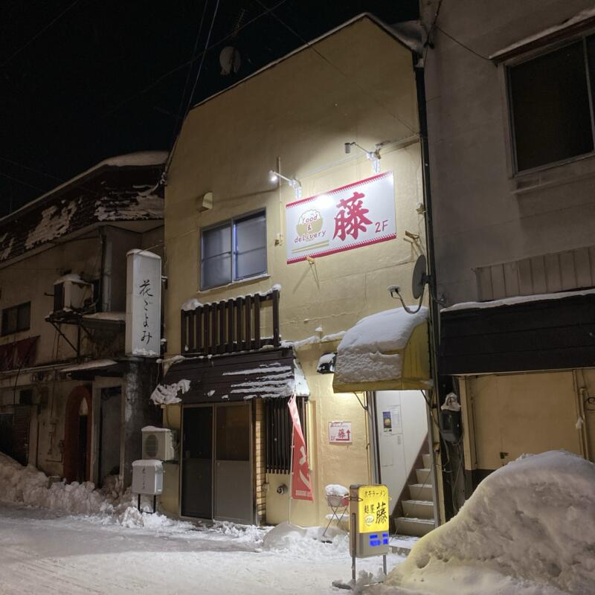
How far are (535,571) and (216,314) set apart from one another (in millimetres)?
8758

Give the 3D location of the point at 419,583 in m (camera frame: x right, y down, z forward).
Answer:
(1.30, 3.04, 6.23)

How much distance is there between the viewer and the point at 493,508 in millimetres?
6191

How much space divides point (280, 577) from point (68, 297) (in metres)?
11.0

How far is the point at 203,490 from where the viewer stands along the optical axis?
12641 millimetres

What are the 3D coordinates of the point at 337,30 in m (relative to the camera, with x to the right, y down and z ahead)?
(0.77, -5.18, 11.36)

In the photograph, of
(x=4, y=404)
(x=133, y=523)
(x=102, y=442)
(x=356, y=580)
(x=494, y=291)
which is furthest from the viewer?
(x=4, y=404)

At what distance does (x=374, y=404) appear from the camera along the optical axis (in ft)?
33.7

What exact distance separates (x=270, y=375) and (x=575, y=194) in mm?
6232

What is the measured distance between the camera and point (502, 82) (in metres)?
8.87

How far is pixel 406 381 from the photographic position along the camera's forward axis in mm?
8750

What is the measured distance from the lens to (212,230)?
1360 cm

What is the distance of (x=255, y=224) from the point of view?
41.7 feet

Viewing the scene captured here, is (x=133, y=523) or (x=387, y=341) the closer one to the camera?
(x=387, y=341)

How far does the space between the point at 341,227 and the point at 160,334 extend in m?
5.78

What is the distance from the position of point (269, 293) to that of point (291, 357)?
1.49 m

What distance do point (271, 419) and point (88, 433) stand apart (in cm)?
753

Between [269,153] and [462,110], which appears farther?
[269,153]

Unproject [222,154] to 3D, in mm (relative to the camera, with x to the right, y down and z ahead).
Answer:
(-1724, -3301, 13508)

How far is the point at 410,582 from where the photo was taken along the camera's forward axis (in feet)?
20.7

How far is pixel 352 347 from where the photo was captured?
9430 millimetres

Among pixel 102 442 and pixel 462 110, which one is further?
pixel 102 442

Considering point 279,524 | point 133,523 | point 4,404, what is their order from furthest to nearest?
1. point 4,404
2. point 133,523
3. point 279,524
